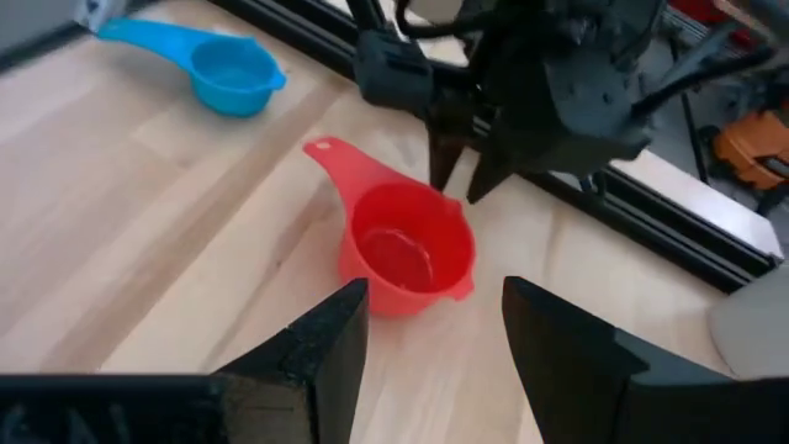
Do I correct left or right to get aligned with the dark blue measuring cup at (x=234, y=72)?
Left
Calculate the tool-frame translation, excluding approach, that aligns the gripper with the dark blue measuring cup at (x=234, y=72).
Left: 144 mm and up: 58 mm
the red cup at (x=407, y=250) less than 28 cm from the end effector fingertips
Yes
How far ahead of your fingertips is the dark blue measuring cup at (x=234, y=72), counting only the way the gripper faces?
255 mm
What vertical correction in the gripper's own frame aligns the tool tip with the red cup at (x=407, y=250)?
Down: 67 mm
